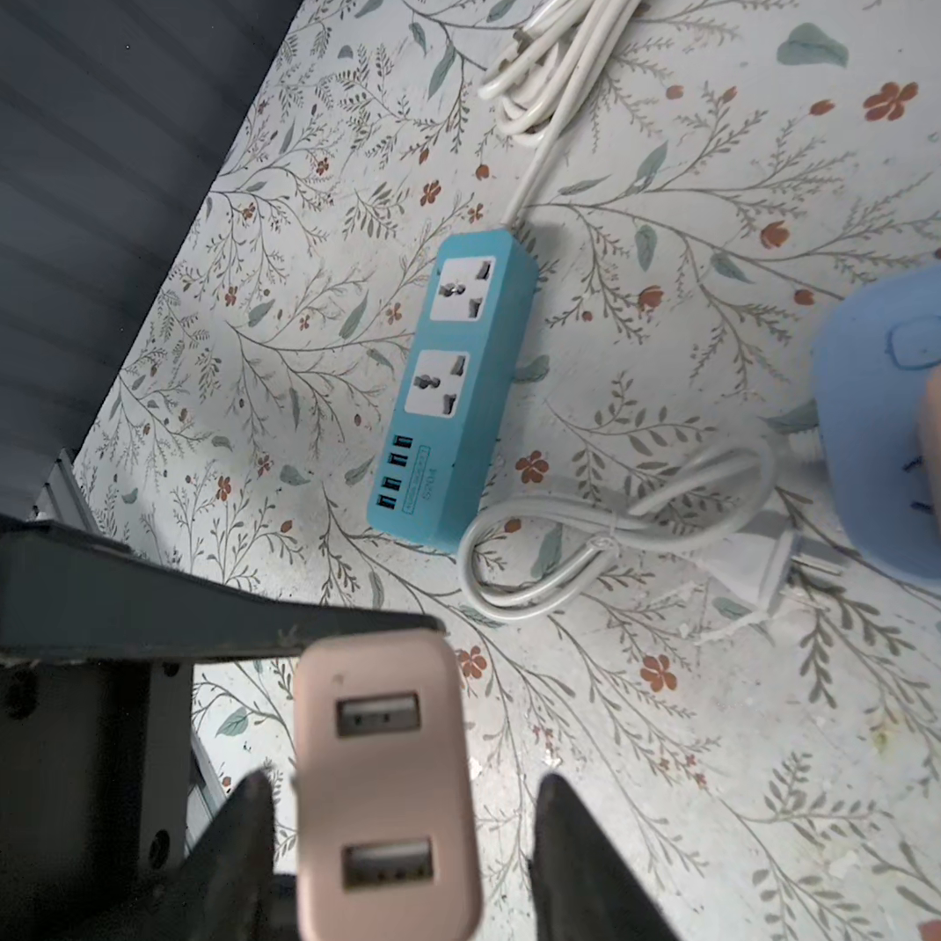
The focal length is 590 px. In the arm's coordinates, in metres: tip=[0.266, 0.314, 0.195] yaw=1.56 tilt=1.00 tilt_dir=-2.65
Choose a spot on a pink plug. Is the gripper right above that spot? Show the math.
Pink plug: at (382, 769)
Going straight down, the gripper lands at: (396, 805)
Error right in the picture ≈ 0.005 m, after correcting for the viewing angle (in raw pixels, the point is left of the landing spot)
Error up in the picture ≈ 0.006 m
Picture right, in the arm's axes = (cos(yaw), sin(yaw)) = (cos(1.56), sin(1.56)) = (0.011, 1.000)
Picture up, in the arm's axes = (-sin(yaw), cos(yaw)) = (-1.000, 0.011)
Move = error right × picture right + error up × picture up = 0.005 × (0.011, 1.000) + 0.006 × (-1.000, 0.011) = (-0.006, 0.005) m
Target = tip + move = (0.266, 0.314) + (-0.006, 0.005) = (0.260, 0.319) m
Length of the move = √((-0.006)² + 0.005²) = 0.008 m
Lined up (within 0.02 m)? 0.008 < 0.02, so yes
